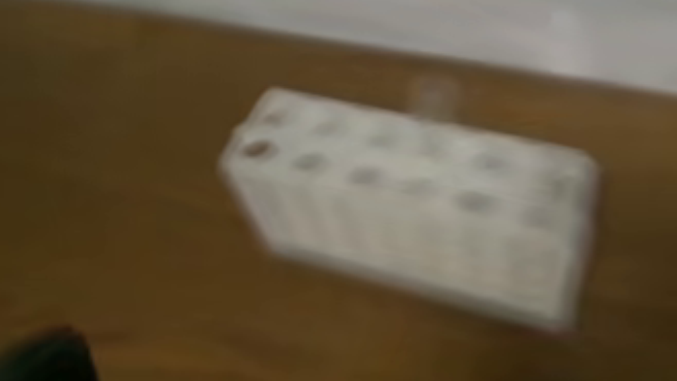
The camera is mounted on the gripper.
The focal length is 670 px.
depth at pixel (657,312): 14 in.
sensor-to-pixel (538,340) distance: 14 in.
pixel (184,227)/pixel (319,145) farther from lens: Pixel (184,227).
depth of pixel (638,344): 13 in.
